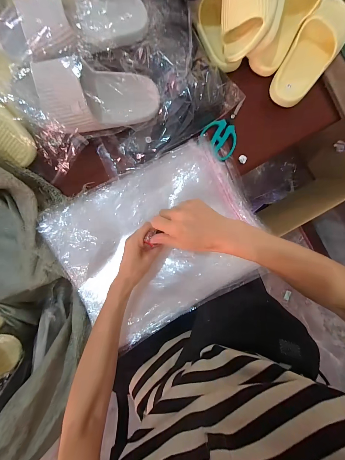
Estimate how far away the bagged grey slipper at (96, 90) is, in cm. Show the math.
Edges: (16, 83), (153, 117)
Physical size across the view ≈ 26.9 cm
Size in the image = √((153 - 16)² + (117 - 83)²) = 141 px
Focal length ≈ 220 px
Distance from the camera = focal length · physical size / size in the image = 220 · 26.9 / 141 = 42.0 cm
